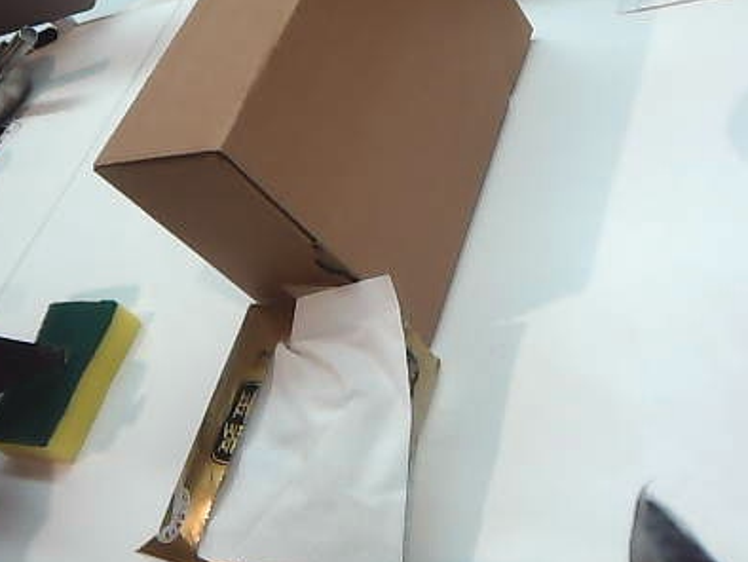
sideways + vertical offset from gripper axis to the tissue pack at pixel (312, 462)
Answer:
left: 2.4 centimetres, down: 22.4 centimetres
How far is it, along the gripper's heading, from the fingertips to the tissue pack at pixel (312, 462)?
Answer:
19.4 centimetres
